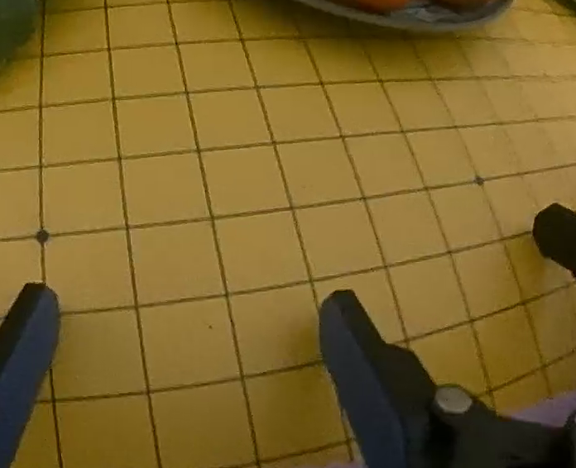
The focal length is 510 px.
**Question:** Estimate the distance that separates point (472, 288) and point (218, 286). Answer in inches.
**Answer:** 3.1 in

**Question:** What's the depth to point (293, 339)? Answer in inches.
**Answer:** 5.2 in

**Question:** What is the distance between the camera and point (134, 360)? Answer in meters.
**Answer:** 0.121 m

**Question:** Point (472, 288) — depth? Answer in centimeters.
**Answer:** 15.3 cm

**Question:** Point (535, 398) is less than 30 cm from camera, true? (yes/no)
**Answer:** Yes

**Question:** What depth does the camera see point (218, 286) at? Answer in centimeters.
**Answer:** 13.4 cm

